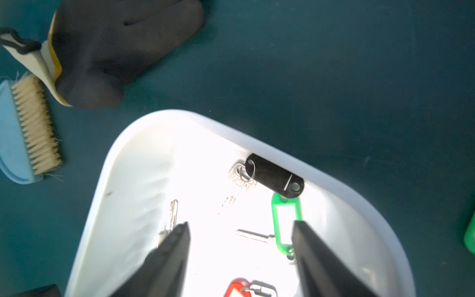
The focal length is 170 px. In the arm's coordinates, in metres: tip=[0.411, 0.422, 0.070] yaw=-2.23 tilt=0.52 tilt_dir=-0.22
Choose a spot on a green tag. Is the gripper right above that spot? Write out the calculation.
Green tag: pixel (286, 207)
Where the gripper would land: (256, 207)
Gap right in the image ≈ 0.024 m
Gap up in the image ≈ 0.002 m
Image right, in the arm's axes = (cos(yaw), sin(yaw)) = (cos(-2.23), sin(-2.23)) = (-0.612, -0.790)
Image up, in the arm's axes = (-sin(yaw), cos(yaw)) = (0.790, -0.612)
Move = gap right × image right + gap up × image up = 0.024 × (-0.612, -0.790) + 0.002 × (0.790, -0.612) = (-0.013, -0.020) m
New position = tip + move = (0.411, 0.422) + (-0.013, -0.020) = (0.398, 0.402) m
Distance to move = √((-0.013)² + (-0.020)²) = 0.024 m
Lined up (within 0.02 m)? 0.024 ≥ 0.02, so no
